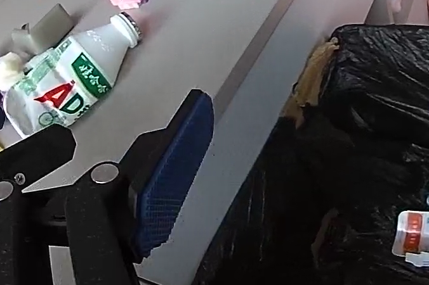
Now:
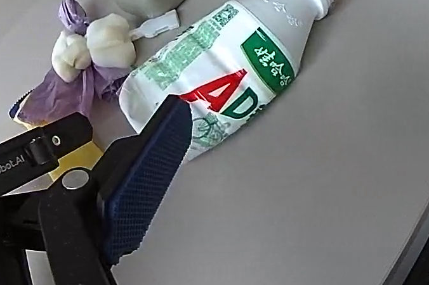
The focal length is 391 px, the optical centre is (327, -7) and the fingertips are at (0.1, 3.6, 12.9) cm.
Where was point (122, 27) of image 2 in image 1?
[17, 61]
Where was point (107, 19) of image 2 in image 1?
[6, 56]
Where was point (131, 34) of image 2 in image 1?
[24, 66]
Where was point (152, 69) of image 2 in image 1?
[23, 84]
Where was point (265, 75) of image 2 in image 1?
[87, 84]
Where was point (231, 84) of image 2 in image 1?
[65, 90]
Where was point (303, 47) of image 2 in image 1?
[118, 66]
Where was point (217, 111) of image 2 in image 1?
[57, 108]
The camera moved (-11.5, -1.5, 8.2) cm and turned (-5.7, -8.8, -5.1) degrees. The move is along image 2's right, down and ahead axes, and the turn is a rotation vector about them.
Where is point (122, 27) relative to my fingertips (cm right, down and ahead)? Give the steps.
In image 1: (17, 61)
Lens distortion: too large to triangulate
Estimated depth: about 26.3 cm
Right of the camera: about -15.4 cm
Down from the camera: about 2.5 cm
Offset = (right, down, depth) - fingertips = (-15.4, 2.5, 26.3) - (0.1, 3.6, 12.9) = (-15.5, -1.1, 13.4) cm
Would the fingertips close on that exact spot? no
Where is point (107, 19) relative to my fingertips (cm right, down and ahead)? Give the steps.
In image 1: (6, 56)
Lens distortion: too large to triangulate
Estimated depth: about 26.1 cm
Right of the camera: about -16.6 cm
Down from the camera: about 1.9 cm
Offset = (right, down, depth) - fingertips = (-16.6, 1.9, 26.1) - (0.1, 3.6, 12.9) = (-16.7, -1.7, 13.2) cm
Would the fingertips close on that exact spot? no
